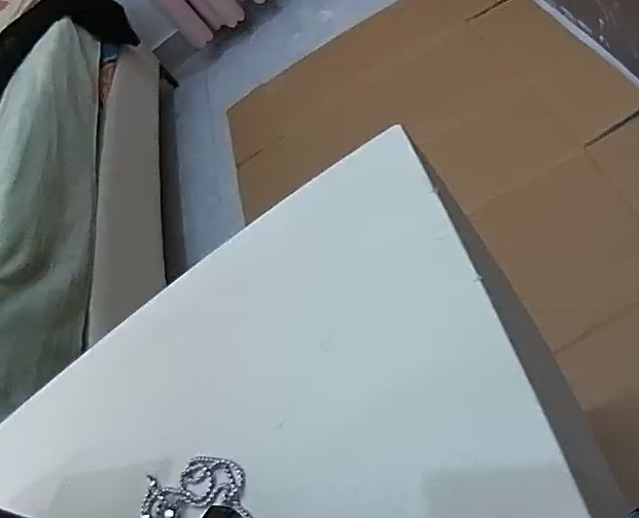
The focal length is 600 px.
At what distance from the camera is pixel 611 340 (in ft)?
2.046

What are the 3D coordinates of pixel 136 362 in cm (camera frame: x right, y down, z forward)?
(-10.9, 5.7, 33.8)

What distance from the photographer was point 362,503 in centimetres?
21.0

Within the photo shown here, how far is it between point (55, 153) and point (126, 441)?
716 millimetres

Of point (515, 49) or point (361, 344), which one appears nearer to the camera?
point (361, 344)

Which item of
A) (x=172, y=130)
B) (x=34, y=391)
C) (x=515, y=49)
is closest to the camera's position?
(x=34, y=391)

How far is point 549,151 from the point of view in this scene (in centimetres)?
82.1

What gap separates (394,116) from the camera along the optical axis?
3.459 ft

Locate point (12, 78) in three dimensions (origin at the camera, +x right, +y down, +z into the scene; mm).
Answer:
(-654, -397, 1108)

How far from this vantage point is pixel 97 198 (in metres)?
0.939

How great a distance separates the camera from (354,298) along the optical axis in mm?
264

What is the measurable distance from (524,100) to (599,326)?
42.6 cm

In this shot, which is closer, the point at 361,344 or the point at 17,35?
the point at 361,344

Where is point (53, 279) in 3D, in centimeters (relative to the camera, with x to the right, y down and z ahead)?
(-34.8, 1.5, 72.7)

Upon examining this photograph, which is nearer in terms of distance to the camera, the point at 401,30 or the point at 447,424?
the point at 447,424

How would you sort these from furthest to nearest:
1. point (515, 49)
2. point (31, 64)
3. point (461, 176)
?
point (31, 64), point (515, 49), point (461, 176)

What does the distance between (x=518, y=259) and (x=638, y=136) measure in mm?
256

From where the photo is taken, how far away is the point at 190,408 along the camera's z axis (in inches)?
11.49

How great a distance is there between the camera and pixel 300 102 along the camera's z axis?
4.110 ft

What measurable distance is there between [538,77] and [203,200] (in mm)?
706

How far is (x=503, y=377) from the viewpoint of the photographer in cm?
20.3

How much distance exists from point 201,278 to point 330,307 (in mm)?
101

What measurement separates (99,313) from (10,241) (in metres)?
0.159
